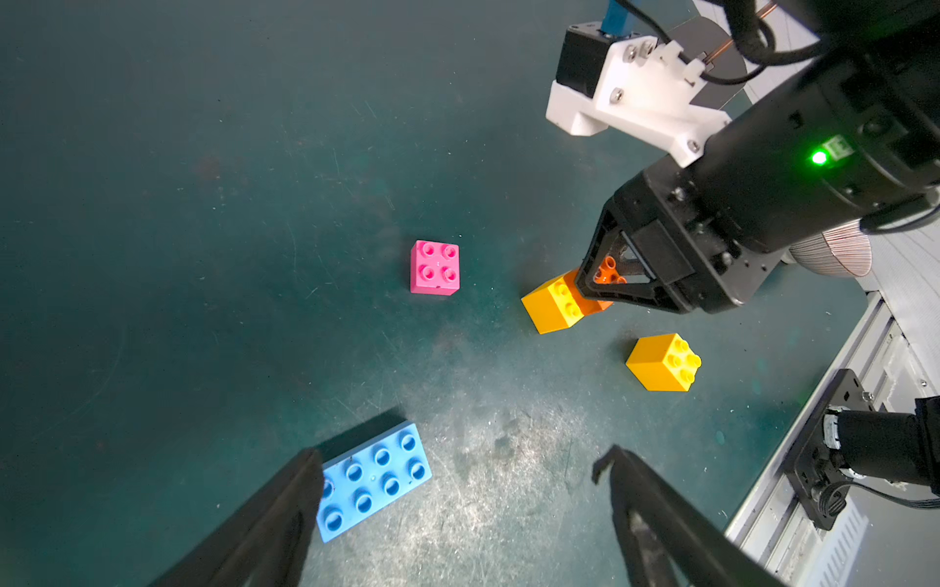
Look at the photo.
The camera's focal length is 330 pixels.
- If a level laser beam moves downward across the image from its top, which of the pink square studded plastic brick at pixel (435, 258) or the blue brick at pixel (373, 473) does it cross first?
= the pink square studded plastic brick
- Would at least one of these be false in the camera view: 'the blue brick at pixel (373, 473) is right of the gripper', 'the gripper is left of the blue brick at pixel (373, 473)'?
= yes
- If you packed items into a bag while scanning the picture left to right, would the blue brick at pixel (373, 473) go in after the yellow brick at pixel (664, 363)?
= no
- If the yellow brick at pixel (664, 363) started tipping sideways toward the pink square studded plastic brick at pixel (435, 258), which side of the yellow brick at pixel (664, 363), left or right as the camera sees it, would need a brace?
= left
